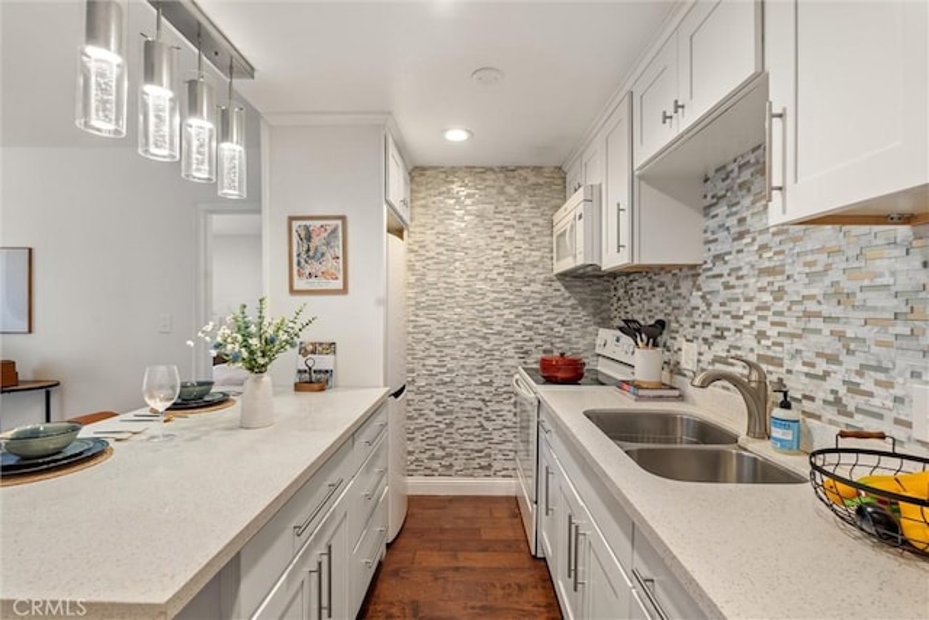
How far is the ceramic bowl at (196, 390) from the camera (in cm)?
186.4
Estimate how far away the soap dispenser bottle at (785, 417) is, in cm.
126.0
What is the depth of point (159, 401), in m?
1.335
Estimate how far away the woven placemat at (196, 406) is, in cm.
179.0
